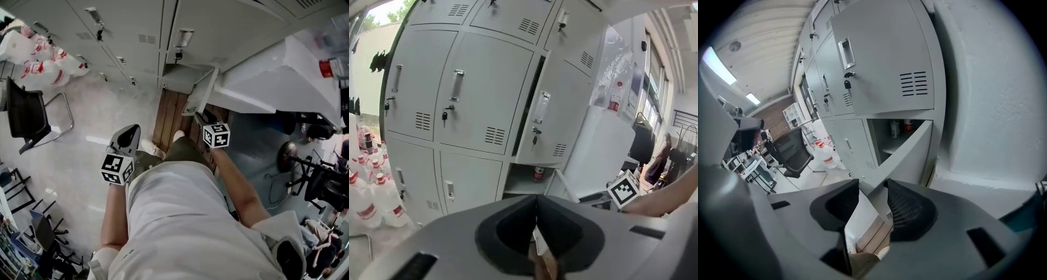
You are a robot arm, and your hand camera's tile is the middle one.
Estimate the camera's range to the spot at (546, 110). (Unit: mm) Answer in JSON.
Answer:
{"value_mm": 362}
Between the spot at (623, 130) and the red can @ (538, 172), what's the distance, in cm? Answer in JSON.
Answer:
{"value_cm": 59.9}
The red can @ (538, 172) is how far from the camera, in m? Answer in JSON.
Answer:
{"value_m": 0.679}
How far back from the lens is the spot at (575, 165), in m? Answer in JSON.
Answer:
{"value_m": 0.499}
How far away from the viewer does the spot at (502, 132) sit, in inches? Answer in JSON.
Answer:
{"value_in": 16.0}
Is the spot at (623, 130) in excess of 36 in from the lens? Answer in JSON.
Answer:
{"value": false}
